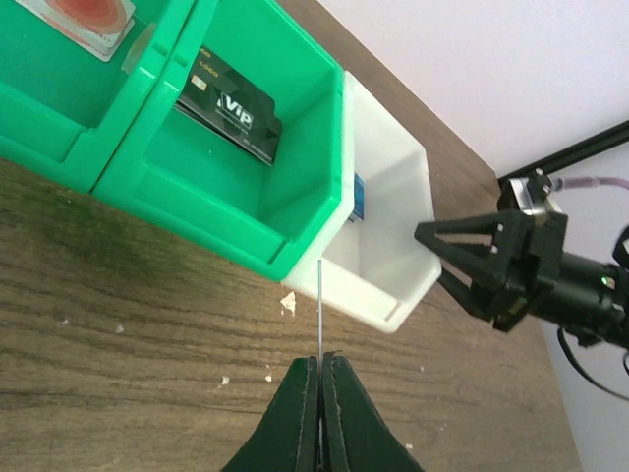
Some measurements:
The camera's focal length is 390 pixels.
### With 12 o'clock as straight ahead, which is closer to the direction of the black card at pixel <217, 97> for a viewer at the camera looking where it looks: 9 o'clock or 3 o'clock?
9 o'clock.

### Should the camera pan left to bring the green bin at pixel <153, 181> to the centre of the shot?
Yes.

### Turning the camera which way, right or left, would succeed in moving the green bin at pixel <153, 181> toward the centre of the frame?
Left.

